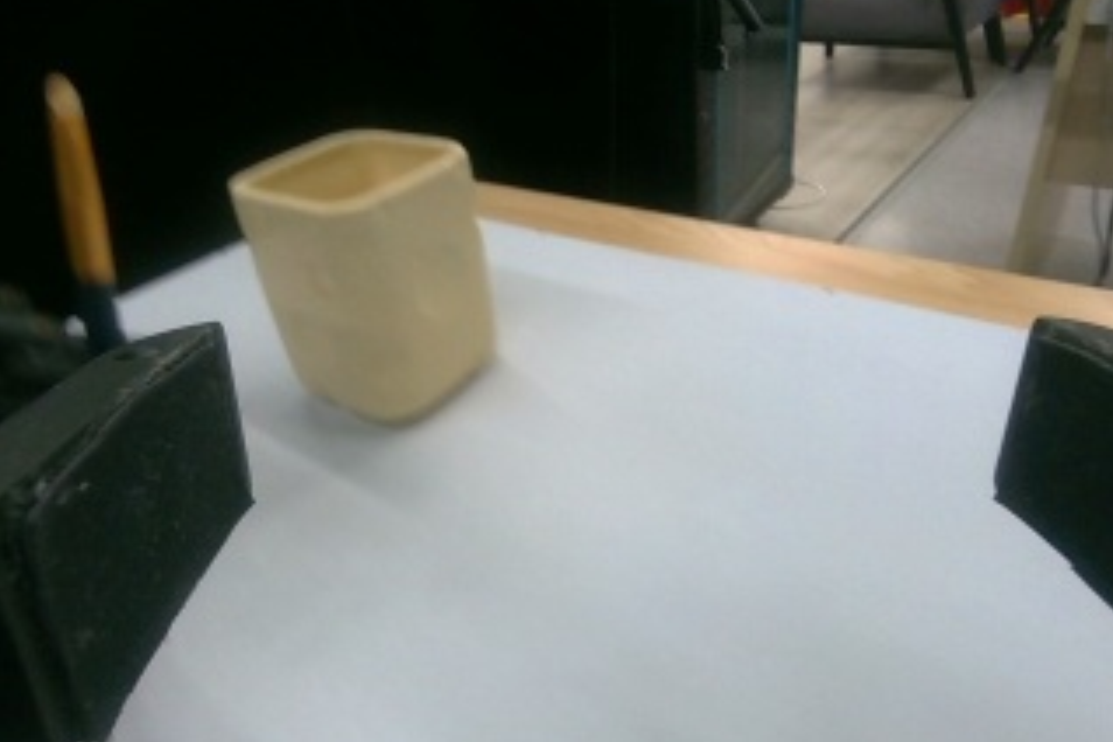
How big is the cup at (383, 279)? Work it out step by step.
Physical size ≈ 14.1 cm
Endpoints: (335, 134), (427, 409)
Size in the image = √((427 − 335)² + (409 − 134)²) = 290 px
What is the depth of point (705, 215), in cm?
168.0
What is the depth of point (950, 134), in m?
2.650
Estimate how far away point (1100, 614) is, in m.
0.237
